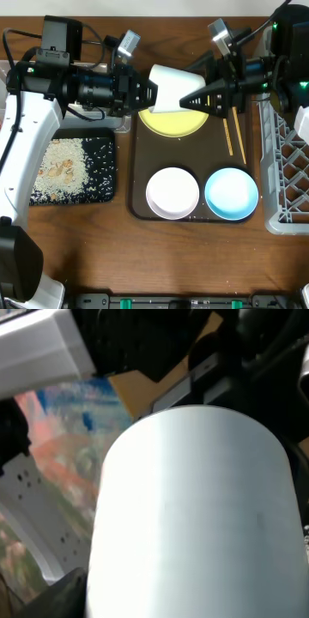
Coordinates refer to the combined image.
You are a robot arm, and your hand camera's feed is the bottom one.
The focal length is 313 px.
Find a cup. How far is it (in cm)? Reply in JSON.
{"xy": [195, 530], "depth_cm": 7.6}
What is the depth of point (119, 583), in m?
0.075
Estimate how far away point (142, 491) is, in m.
0.085
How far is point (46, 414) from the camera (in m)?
1.250
